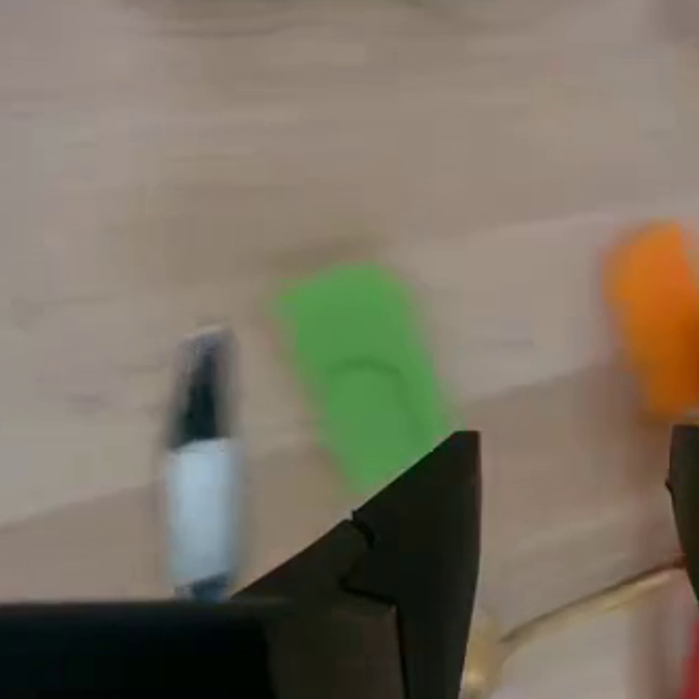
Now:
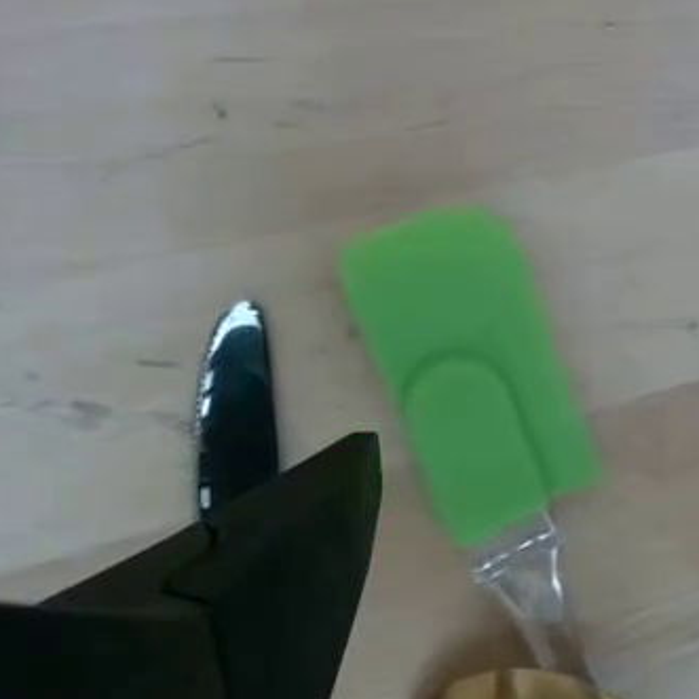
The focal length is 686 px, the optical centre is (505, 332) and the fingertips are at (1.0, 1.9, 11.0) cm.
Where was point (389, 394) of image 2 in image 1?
[309, 392]
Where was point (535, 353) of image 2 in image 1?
[414, 363]
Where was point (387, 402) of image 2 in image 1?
[306, 397]
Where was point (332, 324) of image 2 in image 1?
[269, 342]
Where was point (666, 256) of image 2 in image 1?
[503, 297]
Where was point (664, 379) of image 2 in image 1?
[503, 382]
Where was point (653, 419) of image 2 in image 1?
[498, 409]
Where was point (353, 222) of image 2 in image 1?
[284, 272]
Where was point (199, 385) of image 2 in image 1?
[171, 383]
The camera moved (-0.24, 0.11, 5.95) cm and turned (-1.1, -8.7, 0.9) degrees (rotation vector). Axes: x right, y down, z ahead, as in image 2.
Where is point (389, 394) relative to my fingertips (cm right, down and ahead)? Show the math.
Match in image 1: (309, 392)
Lens distortion: small
With the camera's turn undone = (309, 392) rotated by (1.1, 8.7, -0.9) degrees = (419, 379)
Parallax in x = 419 - 389 = 30 px
Pixels from centre = 419 - 505 = -86 px
Depth = (focal length * move right - pixels from centre * move ahead) / parallax = (686 * (-0.24) - (-86) * 5.95) / 30 = (-164.64 - (-511.7)) / 30 = 347.06 / 30 = 11.6 cm
Right of the camera = (x - centre x) * depth / focal length = (389 - 505) * 11.6 / 686 = -2.0 cm
Down from the camera = (y - centre y) * depth / focal length = (394 - 332) * 11.6 / 686 = 1.0 cm
From the fingertips = (right, down, depth) - fingertips = (-2.0, 1.0, 11.6) - (1.0, 1.9, 11.0) = (-3.0, -0.9, 0.6) cm
Between the fingers? maybe
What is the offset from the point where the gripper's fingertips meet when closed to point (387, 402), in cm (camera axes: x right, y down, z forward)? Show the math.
Match in image 1: (306, 397)
Lens distortion: small
With the camera's turn undone = (306, 397) rotated by (1.1, 8.7, -0.9) degrees = (416, 384)
Parallax in x = 416 - 387 = 29 px
Pixels from centre = 416 - 505 = -89 px
Depth = (focal length * move right - pixels from centre * move ahead) / parallax = (686 * (-0.24) - (-89) * 5.95) / 29 = (-164.64 - (-529.55)) / 29 = 364.91 / 29 = 12.6 cm
Right of the camera = (x - centre x) * depth / focal length = (387 - 505) * 12.6 / 686 = -2.2 cm
Down from the camera = (y - centre y) * depth / focal length = (402 - 332) * 12.6 / 686 = 1.3 cm
From the fingertips = (right, down, depth) - fingertips = (-2.2, 1.3, 12.6) - (1.0, 1.9, 11.0) = (-3.2, -0.6, 1.6) cm
Between the fingers? no
